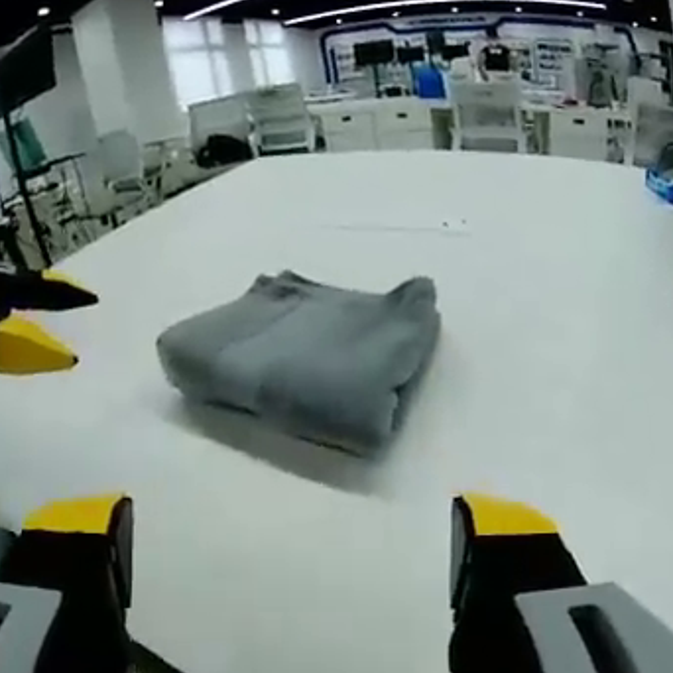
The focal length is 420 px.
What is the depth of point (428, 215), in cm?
61.2
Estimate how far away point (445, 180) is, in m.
0.766
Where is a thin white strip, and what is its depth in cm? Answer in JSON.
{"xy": [193, 14], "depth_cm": 487.8}
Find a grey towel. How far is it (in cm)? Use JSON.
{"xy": [321, 359], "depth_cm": 27.9}
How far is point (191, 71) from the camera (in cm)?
512.8
